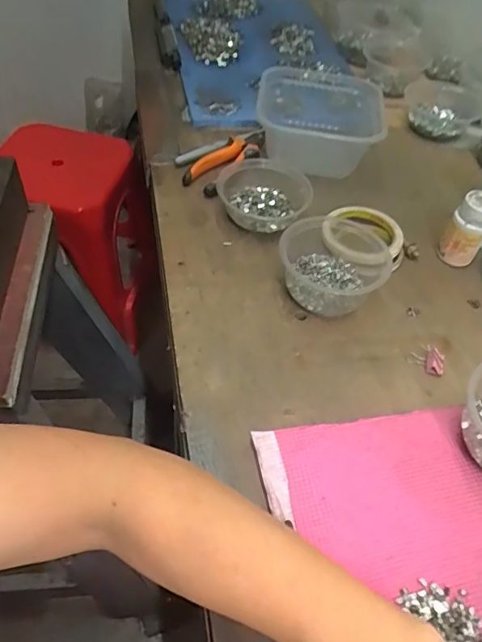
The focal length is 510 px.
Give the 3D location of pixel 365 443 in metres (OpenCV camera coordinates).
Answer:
(0.109, 0.108, 0.450)

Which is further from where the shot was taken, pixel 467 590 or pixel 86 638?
pixel 86 638

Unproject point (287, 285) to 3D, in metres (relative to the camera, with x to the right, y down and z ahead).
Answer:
(0.049, -0.037, 0.541)

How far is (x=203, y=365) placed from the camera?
498 mm

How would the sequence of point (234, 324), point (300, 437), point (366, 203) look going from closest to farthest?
point (300, 437), point (234, 324), point (366, 203)

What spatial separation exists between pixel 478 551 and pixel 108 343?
2.351 ft

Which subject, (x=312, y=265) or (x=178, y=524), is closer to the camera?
(x=178, y=524)

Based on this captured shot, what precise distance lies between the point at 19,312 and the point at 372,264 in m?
0.404

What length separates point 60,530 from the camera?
0.917 ft

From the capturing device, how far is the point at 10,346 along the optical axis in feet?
1.767

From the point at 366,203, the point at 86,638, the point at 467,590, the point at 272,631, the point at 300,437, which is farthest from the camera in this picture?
the point at 86,638

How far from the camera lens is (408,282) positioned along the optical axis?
23.50 inches

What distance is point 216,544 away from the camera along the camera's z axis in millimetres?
291

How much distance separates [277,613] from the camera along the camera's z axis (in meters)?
0.282

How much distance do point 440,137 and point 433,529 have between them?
2.044 feet

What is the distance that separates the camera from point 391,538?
400 millimetres

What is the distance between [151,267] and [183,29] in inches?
21.18

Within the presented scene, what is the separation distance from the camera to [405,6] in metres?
1.084

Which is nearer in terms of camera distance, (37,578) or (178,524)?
(178,524)

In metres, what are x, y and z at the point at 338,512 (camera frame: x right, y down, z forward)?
(0.078, 0.153, 0.409)

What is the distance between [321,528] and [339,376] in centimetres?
15.3

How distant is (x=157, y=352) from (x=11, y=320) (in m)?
0.763

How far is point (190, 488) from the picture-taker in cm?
31.2
